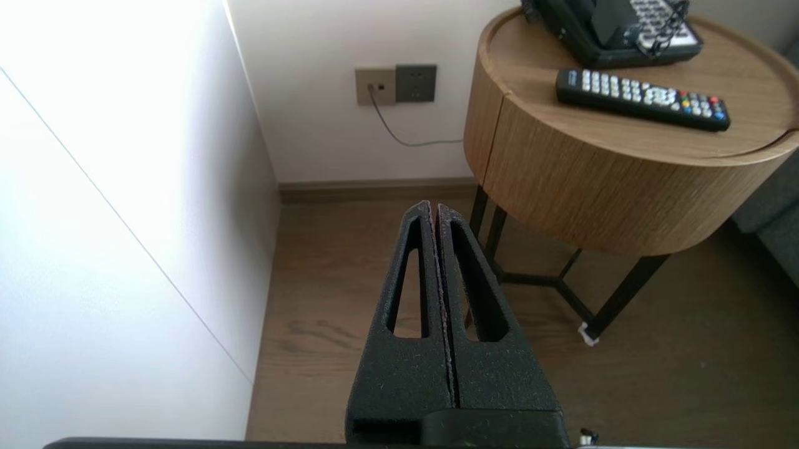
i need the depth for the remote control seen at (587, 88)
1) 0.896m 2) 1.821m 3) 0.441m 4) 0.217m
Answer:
3
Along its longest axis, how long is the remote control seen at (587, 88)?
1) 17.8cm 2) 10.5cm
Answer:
1
